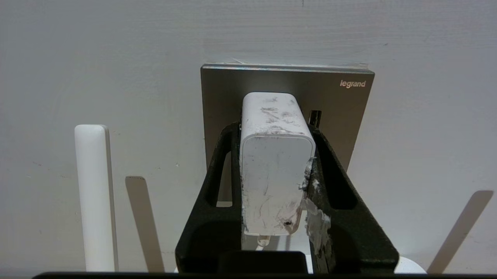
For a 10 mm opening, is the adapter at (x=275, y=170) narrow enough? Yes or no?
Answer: No
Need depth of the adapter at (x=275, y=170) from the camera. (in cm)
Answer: Its depth is about 10.2 cm.
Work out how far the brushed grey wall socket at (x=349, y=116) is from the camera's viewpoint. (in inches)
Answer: It's roughly 5.4 in from the lens.
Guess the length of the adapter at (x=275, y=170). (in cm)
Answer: That's around 7.0 cm.
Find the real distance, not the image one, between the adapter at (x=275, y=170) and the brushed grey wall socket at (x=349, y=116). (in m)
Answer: That's roughly 0.061 m.
